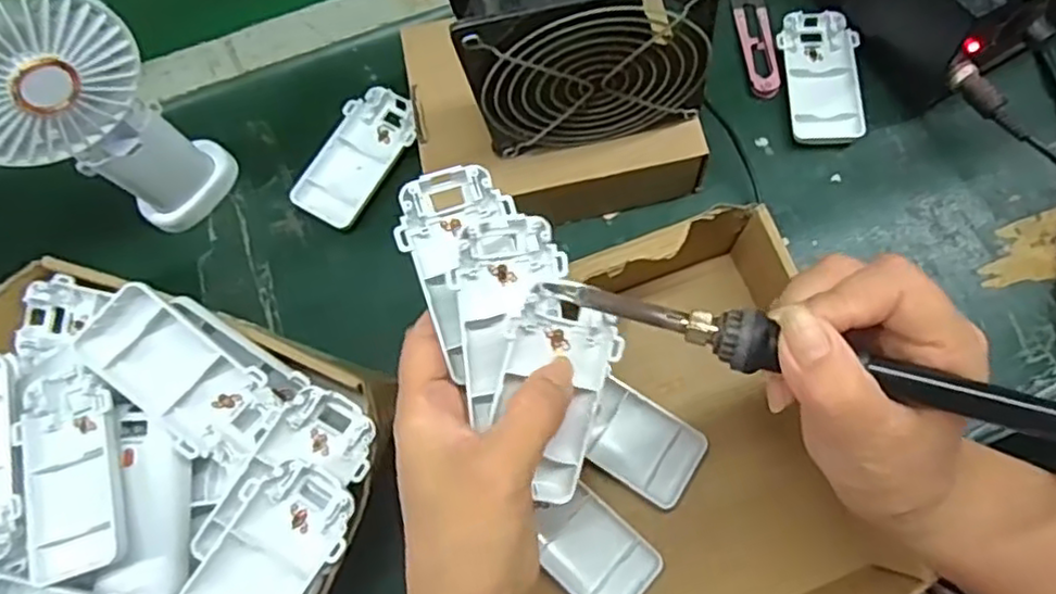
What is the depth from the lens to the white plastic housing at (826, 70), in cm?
47.4
